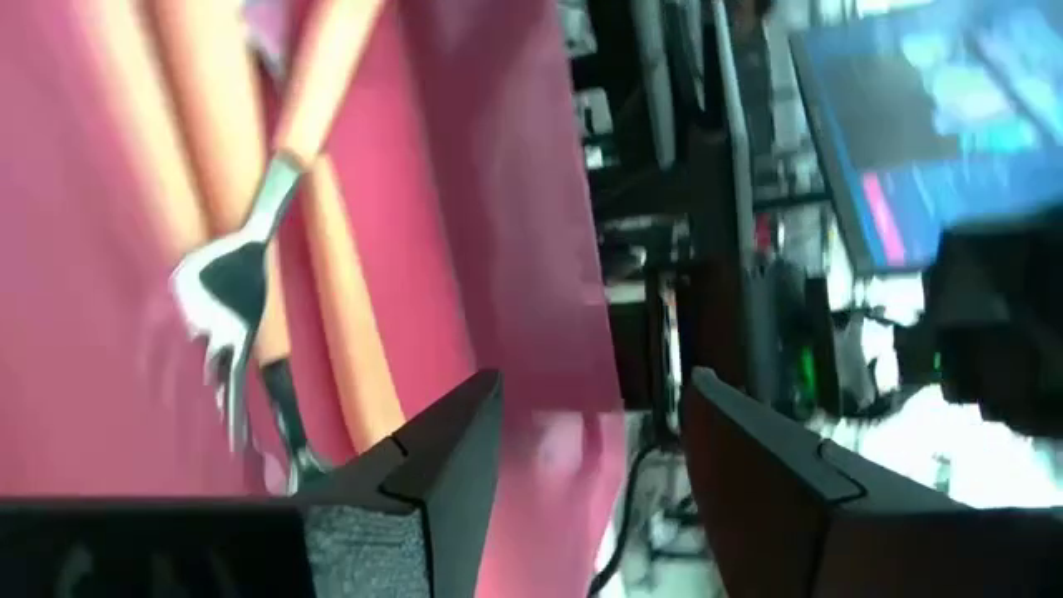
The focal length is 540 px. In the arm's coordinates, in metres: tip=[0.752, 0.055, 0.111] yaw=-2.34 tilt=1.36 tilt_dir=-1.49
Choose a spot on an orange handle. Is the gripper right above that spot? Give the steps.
Orange handle: pixel (326, 35)
Going straight down, the gripper lands at: (239, 423)
Offset right in the image ≈ -0.018 m (as if seen from straight overhead; perspective puts the point's pixel right of the landing spot)
Offset up in the image ≈ 0.118 m
Image right, in the arm's axes = (cos(yaw), sin(yaw)) = (cos(-2.34), sin(-2.34)) = (-0.696, -0.718)
Image up, in the arm's axes = (-sin(yaw), cos(yaw)) = (0.718, -0.696)
Move = offset right * image right + offset up * image up = -0.018 * (-0.696, -0.718) + 0.118 * (0.718, -0.696) = (0.097, -0.069) m
Goal = tip + move = (0.752, 0.055) + (0.097, -0.069) = (0.849, -0.014) m
Length of the move = sqrt(0.097^2 + (-0.069)^2) = 0.119 m
Lined up (within 0.02 m)? 0.119 >= 0.02, so no
